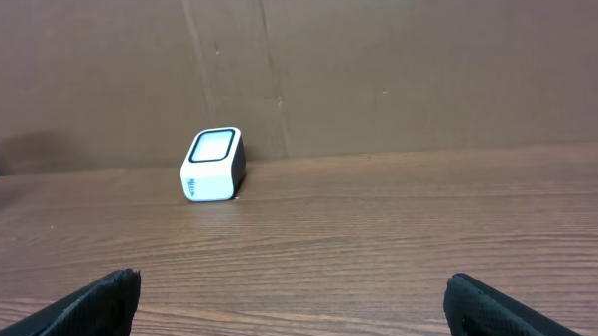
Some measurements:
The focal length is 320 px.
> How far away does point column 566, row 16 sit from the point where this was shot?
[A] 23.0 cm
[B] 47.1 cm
B
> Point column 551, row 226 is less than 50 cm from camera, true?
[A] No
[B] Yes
B
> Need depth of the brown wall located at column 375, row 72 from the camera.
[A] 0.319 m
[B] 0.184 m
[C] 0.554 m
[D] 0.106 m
C
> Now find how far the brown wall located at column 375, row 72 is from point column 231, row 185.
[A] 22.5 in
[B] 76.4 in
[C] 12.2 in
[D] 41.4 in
C
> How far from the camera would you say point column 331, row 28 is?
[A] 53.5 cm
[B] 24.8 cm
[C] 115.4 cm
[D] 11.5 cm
A
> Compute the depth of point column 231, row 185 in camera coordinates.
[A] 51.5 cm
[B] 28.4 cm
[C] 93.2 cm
A
